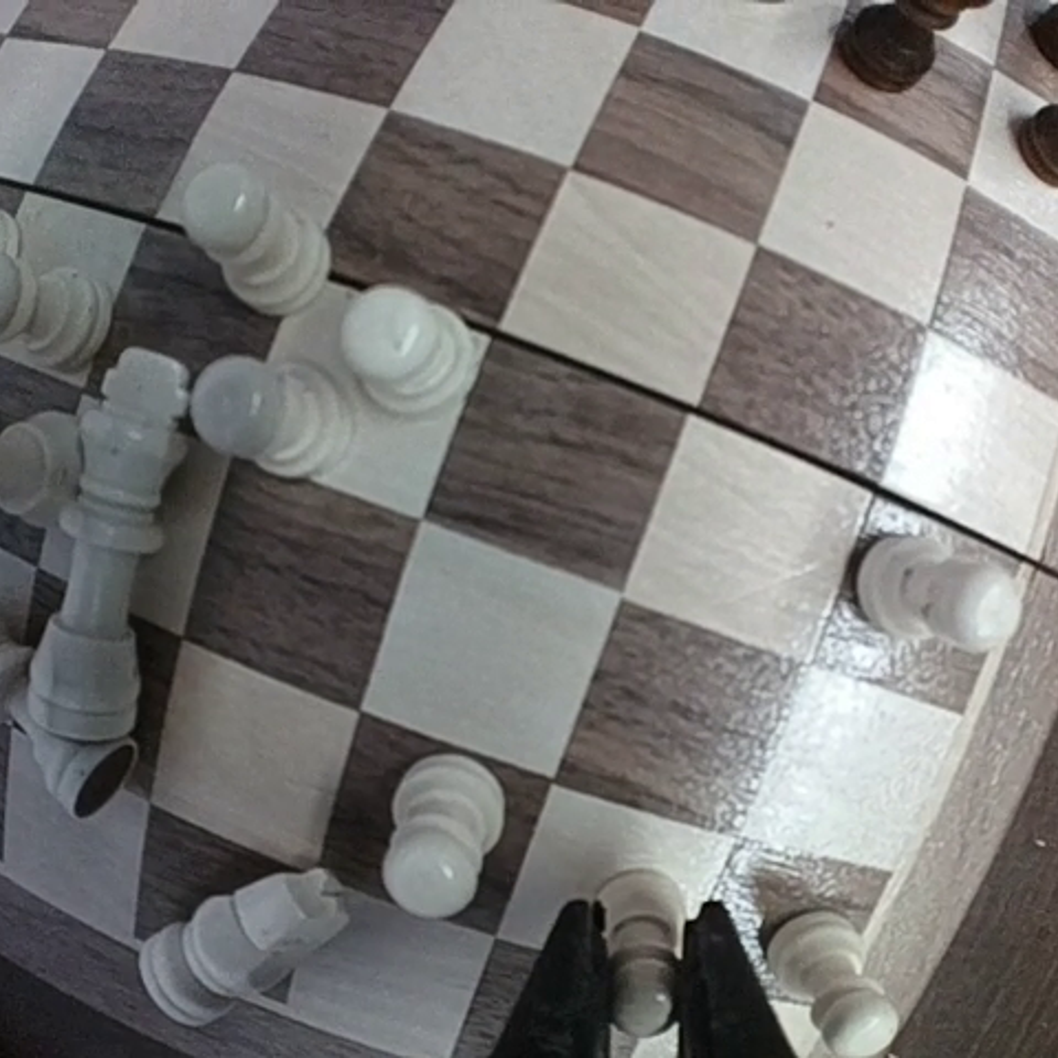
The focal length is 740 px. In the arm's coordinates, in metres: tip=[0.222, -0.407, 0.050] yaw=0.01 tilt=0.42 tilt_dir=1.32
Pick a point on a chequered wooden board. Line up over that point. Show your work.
Chequered wooden board: at (785, 307)
Going straight down, the gripper lands at: (645, 935)
Gap right in the image ≈ 0.022 m
Gap up in the image ≈ 0.090 m
Image right, in the arm's axes = (cos(yaw), sin(yaw)) = (cos(0.01), sin(0.01)) = (1.000, 0.010)
Image up, in the arm's axes = (-sin(yaw), cos(yaw)) = (-0.010, 1.000)
Move = gap right × image right + gap up × image up = 0.022 × (1.000, 0.010) + 0.090 × (-0.010, 1.000) = (0.021, 0.090) m
New position = tip + move = (0.222, -0.407) + (0.021, 0.090) = (0.243, -0.317) m
Distance to move = √(0.021² + 0.090²) = 0.092 m
Lined up before moving (within 0.02 m)? 0.092 ≥ 0.02, so no
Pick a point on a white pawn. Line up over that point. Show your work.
White pawn: at (272, 252)
Going straight down, the gripper lands at: (645, 935)
Gap right in the image ≈ -0.049 m
Gap up in the image ≈ 0.091 m
Image right, in the arm's axes = (cos(yaw), sin(yaw)) = (cos(0.01), sin(0.01)) = (1.000, 0.010)
Image up, in the arm's axes = (-sin(yaw), cos(yaw)) = (-0.010, 1.000)
Move = gap right × image right + gap up × image up = -0.049 × (1.000, 0.010) + 0.091 × (-0.010, 1.000) = (-0.050, 0.091) m
New position = tip + move = (0.222, -0.407) + (-0.050, 0.091) = (0.172, -0.316) m
Distance to move = √((-0.050)² + 0.091²) = 0.104 m
Lined up before moving (within 0.02 m)? 0.104 ≥ 0.02, so no
